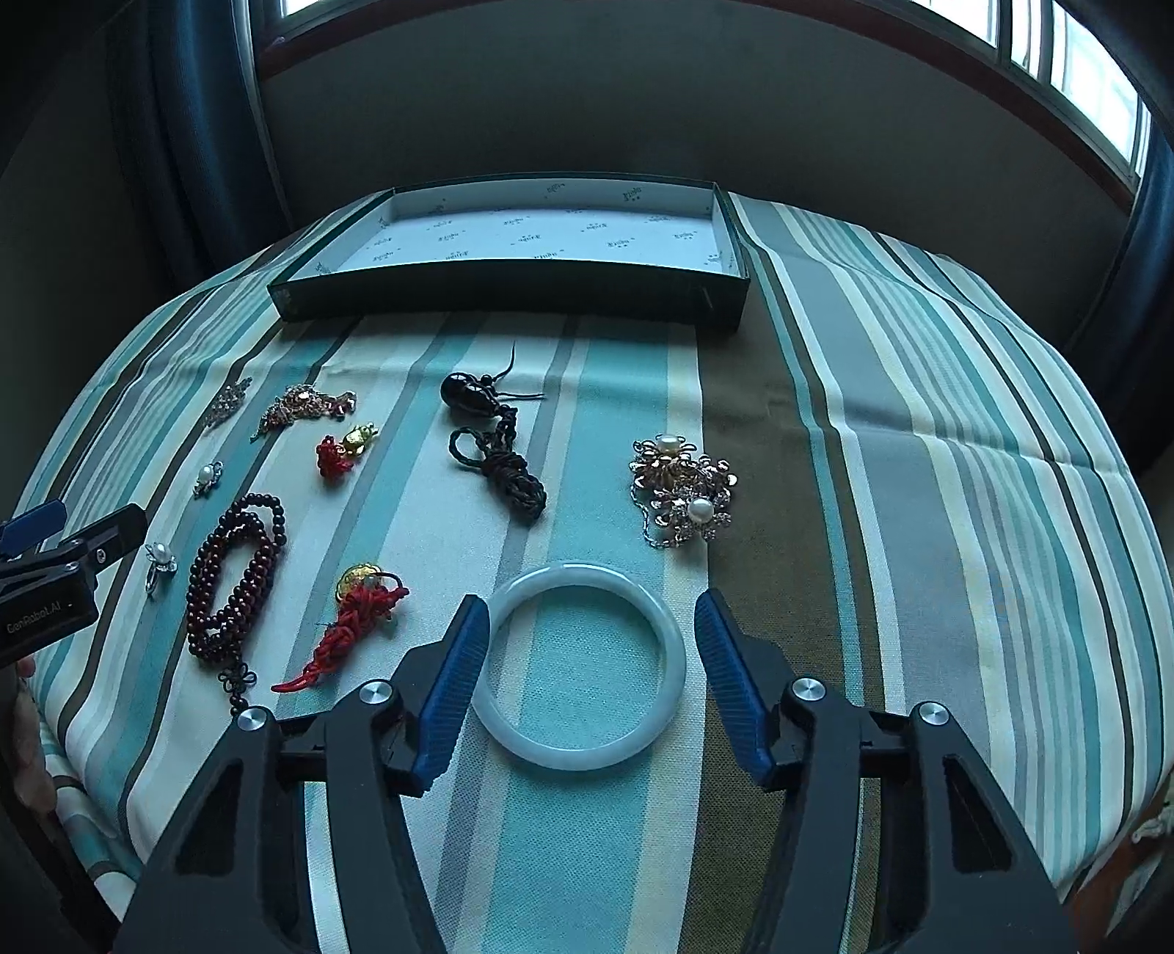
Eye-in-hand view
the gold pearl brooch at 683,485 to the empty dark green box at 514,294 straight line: 15.6 cm.
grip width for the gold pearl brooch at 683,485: 4.2 cm.
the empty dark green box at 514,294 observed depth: 24.3 cm.
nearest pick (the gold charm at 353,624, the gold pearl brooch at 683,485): The gold charm.
